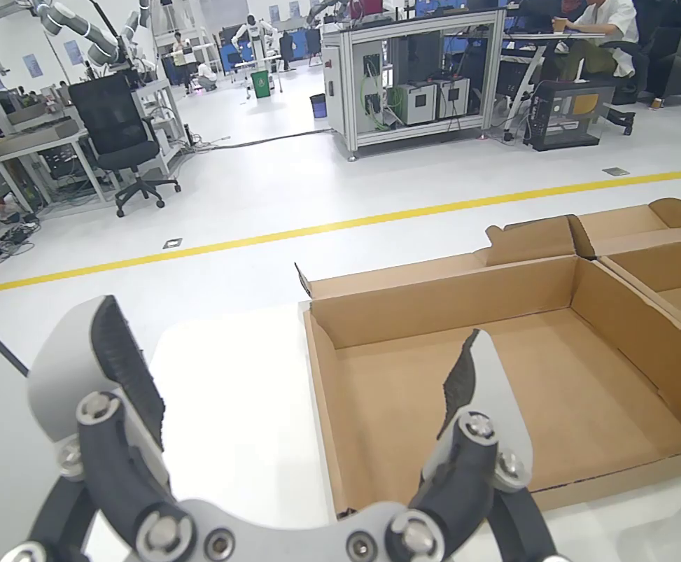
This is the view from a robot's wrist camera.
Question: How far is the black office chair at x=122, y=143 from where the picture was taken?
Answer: about 2.71 m

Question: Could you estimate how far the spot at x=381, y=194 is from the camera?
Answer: about 2.47 m

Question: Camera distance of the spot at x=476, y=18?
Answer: about 2.75 m

